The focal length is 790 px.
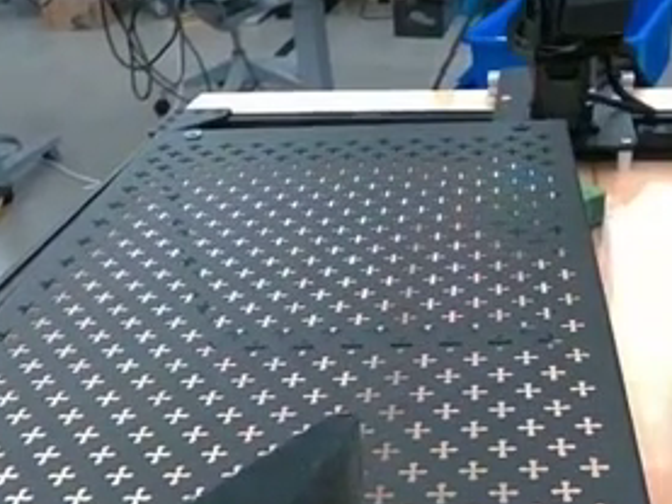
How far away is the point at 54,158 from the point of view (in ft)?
10.129

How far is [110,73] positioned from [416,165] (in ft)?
12.284

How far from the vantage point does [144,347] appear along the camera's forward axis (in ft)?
0.894

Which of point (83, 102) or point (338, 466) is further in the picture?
point (83, 102)

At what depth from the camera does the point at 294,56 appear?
338.8 cm

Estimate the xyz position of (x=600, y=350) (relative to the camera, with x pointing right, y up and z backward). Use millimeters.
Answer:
(83, -31, -236)

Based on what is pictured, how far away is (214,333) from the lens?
10.80 inches

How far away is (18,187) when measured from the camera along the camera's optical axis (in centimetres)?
290.8

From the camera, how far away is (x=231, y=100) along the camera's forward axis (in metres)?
0.881

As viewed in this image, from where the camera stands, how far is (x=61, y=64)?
4.111 metres

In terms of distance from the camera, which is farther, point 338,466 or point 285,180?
point 285,180

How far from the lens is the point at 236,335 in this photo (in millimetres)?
271

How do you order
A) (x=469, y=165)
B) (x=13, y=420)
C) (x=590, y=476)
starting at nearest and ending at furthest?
(x=590, y=476), (x=13, y=420), (x=469, y=165)

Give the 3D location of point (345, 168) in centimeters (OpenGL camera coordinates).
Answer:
(0.6, 3.9, -37.7)

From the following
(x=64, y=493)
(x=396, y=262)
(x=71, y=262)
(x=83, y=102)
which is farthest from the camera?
(x=83, y=102)

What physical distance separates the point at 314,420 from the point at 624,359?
0.270 m

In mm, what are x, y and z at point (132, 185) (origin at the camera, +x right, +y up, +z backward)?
(-92, 30, -389)

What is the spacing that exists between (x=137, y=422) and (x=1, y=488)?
38 millimetres

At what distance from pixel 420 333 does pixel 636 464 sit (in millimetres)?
87

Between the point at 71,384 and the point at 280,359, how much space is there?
0.065 meters

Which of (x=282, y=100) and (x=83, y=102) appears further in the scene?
(x=83, y=102)

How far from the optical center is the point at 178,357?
0.868ft

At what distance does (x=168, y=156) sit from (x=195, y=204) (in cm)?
6.4
